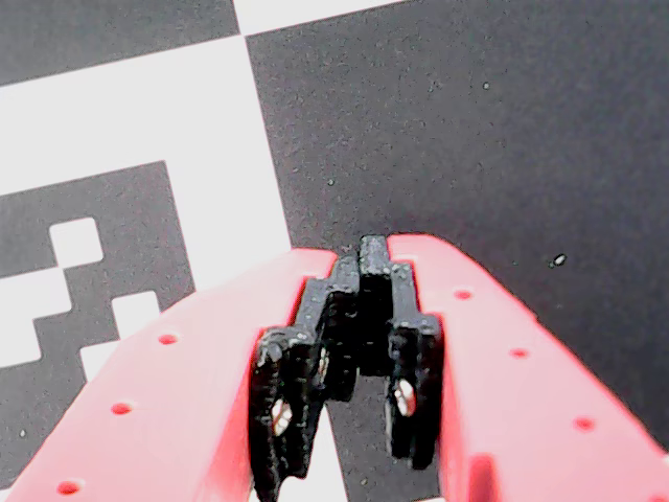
So how far away from us is the point at x=170, y=139 in this picture in cm? Reply in plain English. 9.3 cm.
What is the depth value of the point at x=128, y=271 in cm? Reply in plain English. Approximately 9.5 cm.
What is the depth value of the point at x=67, y=272 in cm? Reply in plain English. Somewhere near 9.5 cm.
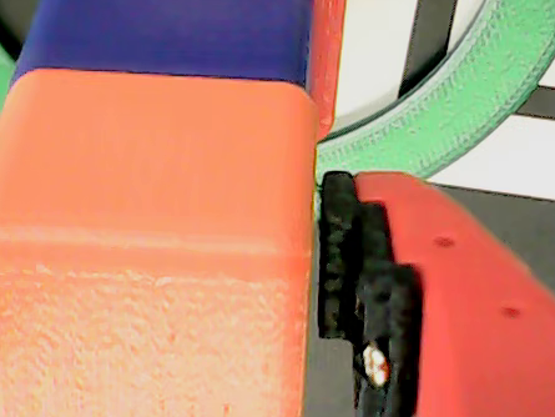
So how far away from us is the point at x=524, y=121 in this picture in cm? Reply in plain English. 11.2 cm.
What is the depth value of the point at x=474, y=167 in cm? Reply in plain English. Approximately 11.6 cm.
What is the depth value of the point at x=359, y=86 in cm? Reply in plain English. Somewhere near 11.1 cm.
